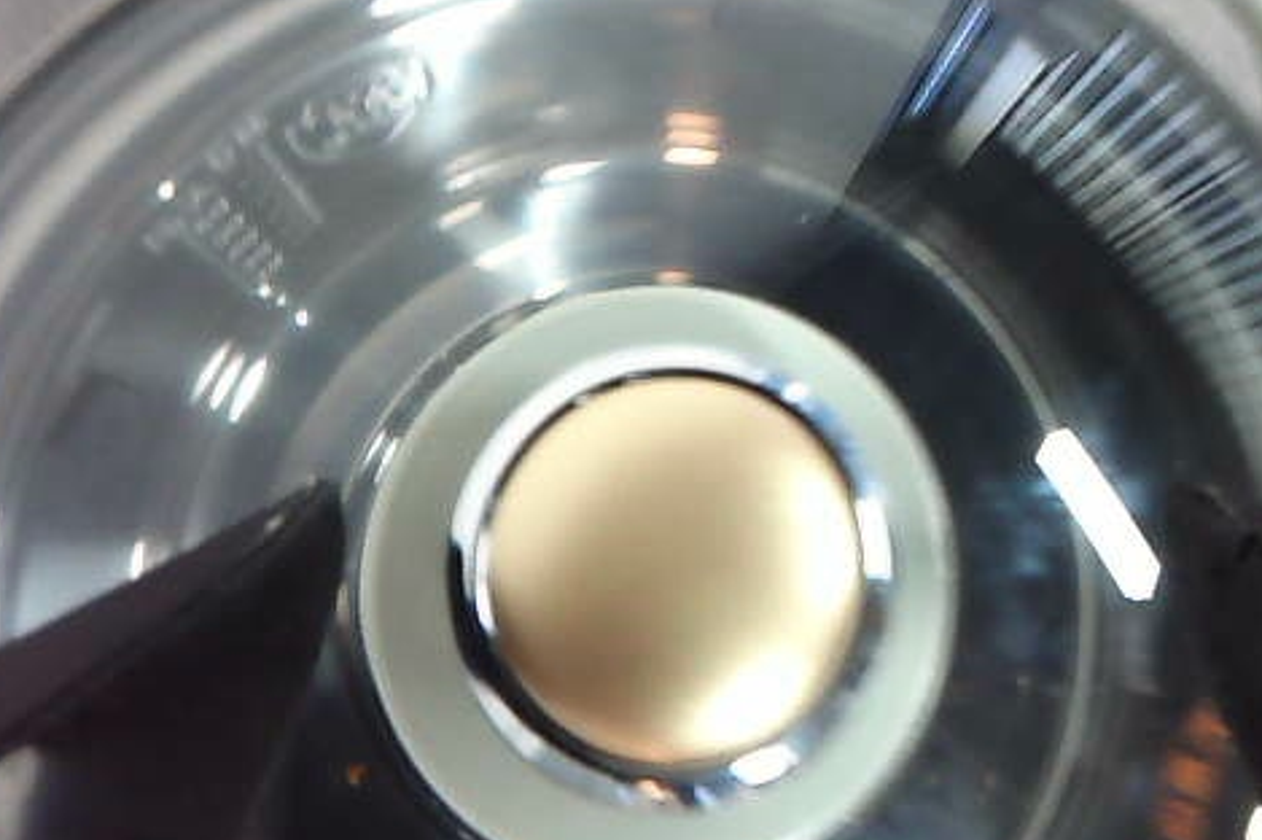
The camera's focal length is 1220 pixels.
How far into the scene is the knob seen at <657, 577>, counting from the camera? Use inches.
~5.1 in
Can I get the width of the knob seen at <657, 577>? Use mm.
~40 mm
